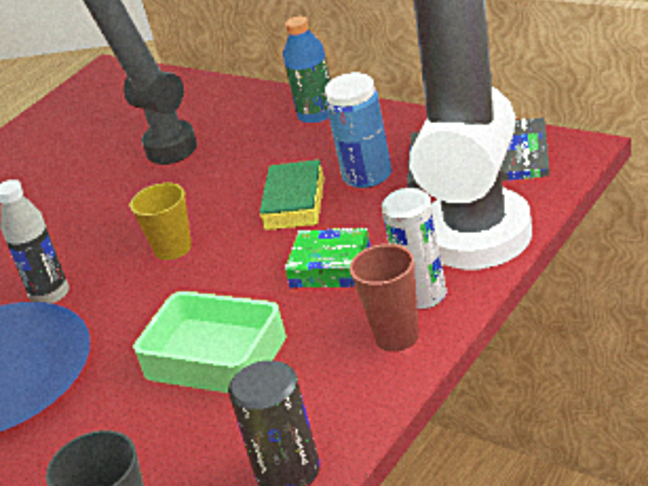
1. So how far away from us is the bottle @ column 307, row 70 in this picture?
1.74 m
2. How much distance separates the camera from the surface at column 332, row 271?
1.45 m
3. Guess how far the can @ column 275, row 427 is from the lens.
1.16 m
